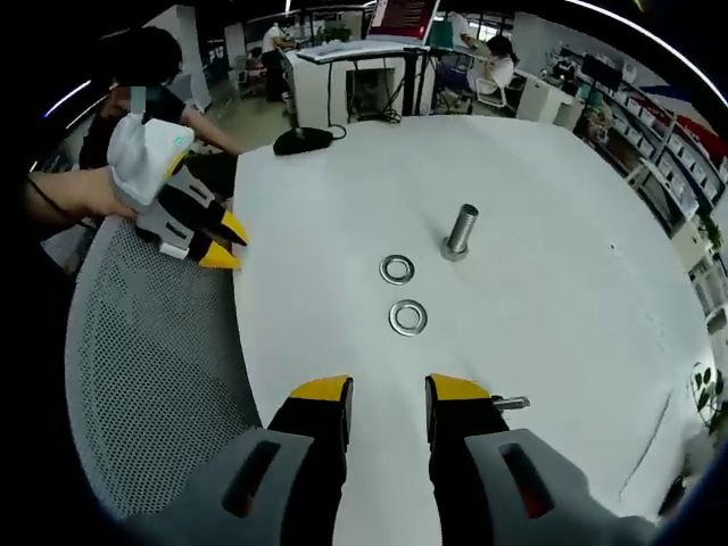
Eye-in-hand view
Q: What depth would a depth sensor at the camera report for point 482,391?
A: 3.3 inches
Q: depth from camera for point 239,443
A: 1.9 inches
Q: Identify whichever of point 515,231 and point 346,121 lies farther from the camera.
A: point 346,121
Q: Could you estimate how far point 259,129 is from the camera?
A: 86.7 inches
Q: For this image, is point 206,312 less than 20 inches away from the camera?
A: yep
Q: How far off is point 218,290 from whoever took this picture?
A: 9.4 inches
